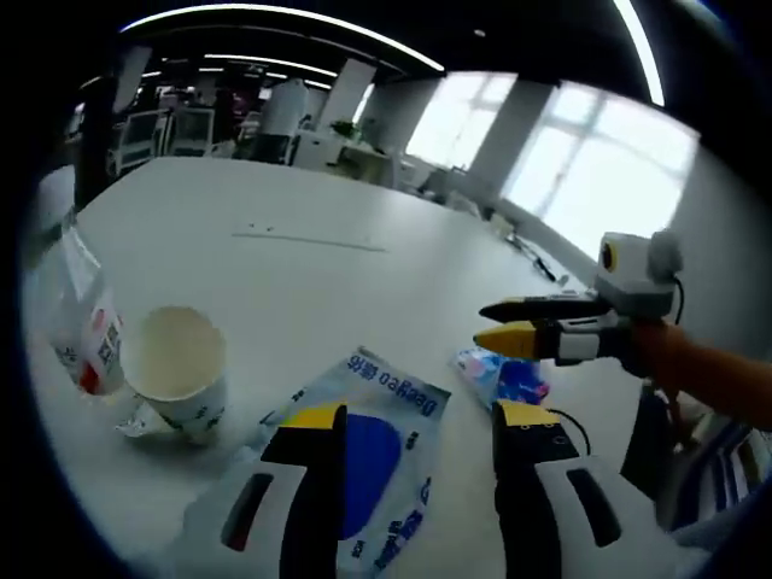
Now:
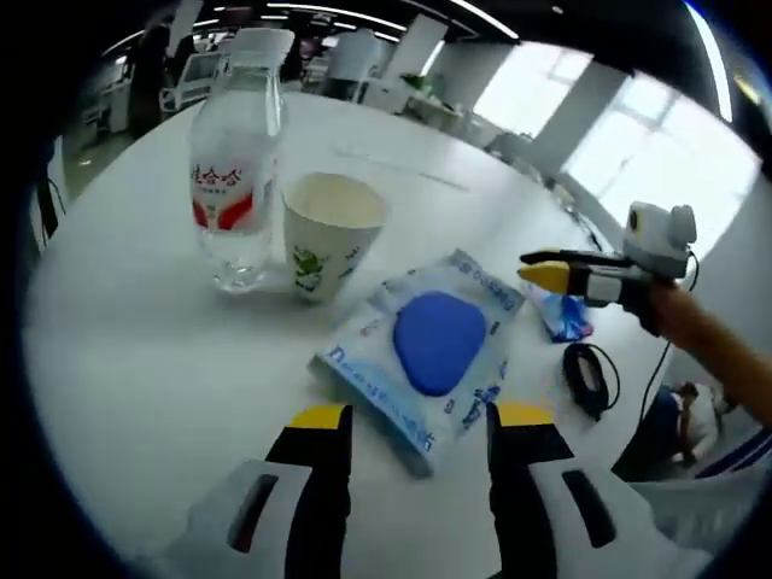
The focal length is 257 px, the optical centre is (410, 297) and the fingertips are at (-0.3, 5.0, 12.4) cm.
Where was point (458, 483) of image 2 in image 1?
out of view
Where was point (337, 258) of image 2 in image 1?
[189, 420]
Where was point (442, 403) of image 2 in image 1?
[348, 546]
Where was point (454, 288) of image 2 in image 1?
[355, 403]
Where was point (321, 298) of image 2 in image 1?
[203, 443]
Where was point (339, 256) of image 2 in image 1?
[190, 418]
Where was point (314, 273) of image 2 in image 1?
[179, 428]
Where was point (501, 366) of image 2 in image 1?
[422, 486]
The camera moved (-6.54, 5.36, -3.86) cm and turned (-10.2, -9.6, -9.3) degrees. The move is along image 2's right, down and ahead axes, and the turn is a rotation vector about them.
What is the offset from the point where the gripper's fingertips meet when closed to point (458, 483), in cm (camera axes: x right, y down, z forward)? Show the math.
In image 1: out of view, so can't triangulate
Estimated depth ~ 14.2 cm
Right of the camera ~ 3.3 cm
Down from the camera ~ 12.9 cm
From the fingertips = (right, down, depth) - fingertips = (3.3, 12.9, 14.2) - (-0.3, 5.0, 12.4) = (3.6, 7.9, 1.8) cm
Between the fingers? no
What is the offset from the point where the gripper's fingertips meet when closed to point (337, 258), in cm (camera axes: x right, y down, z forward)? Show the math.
In image 1: (189, 420)
Lens distortion: too large to triangulate
Estimated depth ~ 15.4 cm
Right of the camera ~ -4.6 cm
Down from the camera ~ -2.4 cm
From the fingertips = (right, down, depth) - fingertips = (-4.6, -2.4, 15.4) - (-0.3, 5.0, 12.4) = (-4.3, -7.4, 3.0) cm
Between the fingers? no
